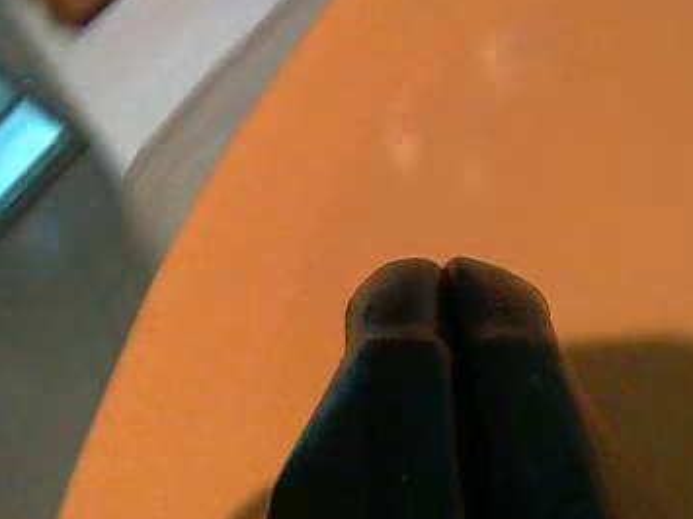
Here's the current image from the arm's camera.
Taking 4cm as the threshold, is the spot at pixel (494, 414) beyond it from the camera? yes
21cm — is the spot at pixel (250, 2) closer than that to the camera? no
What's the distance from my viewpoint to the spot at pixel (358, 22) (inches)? Its depth is about 8.0in.
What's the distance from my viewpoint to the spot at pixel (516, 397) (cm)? That's 6.8cm.
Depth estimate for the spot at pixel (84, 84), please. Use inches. The camera is 13.6in from the spot at pixel (84, 84).
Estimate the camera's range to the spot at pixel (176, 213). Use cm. Somewhere near 24.2cm.
